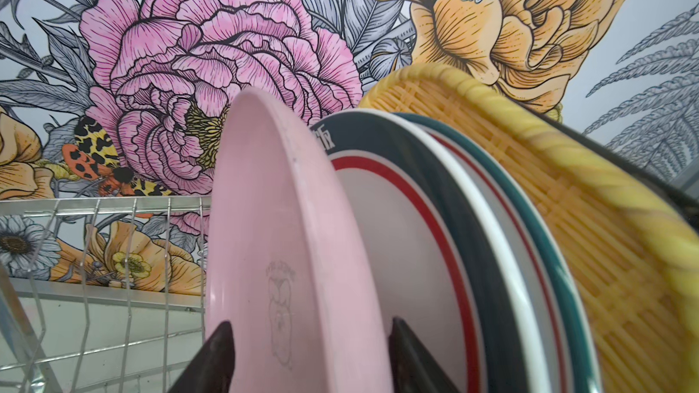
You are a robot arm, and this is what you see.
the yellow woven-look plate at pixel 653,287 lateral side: Right
